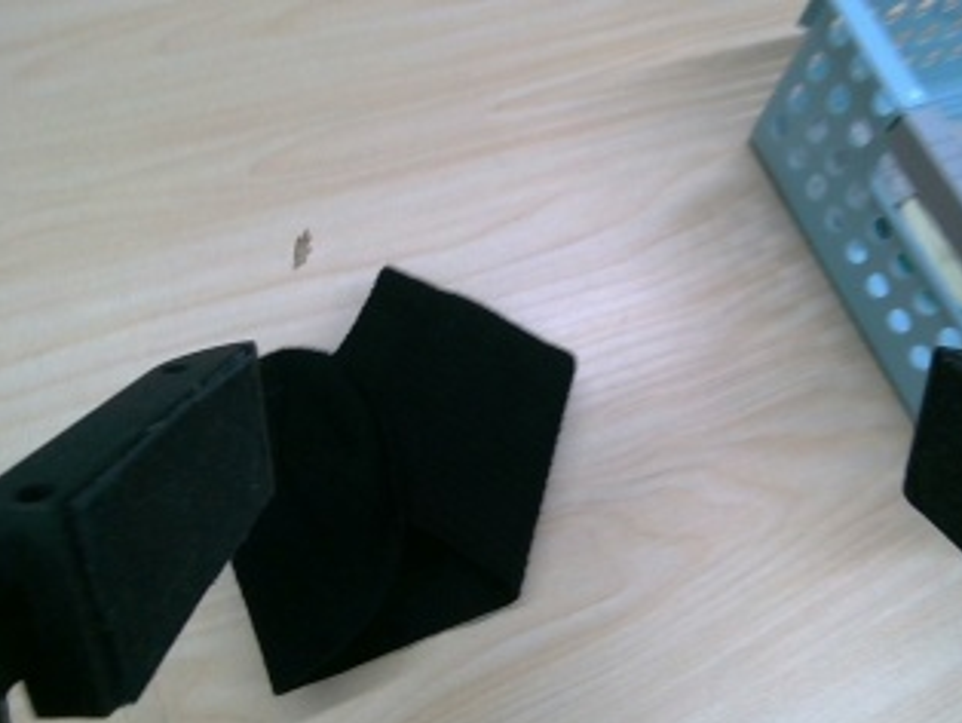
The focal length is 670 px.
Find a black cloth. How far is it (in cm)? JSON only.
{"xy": [415, 421], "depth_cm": 21.7}
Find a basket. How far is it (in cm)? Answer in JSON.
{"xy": [896, 160], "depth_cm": 20.3}
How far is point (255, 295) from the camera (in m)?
0.233
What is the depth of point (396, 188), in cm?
25.7
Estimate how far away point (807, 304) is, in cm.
26.3
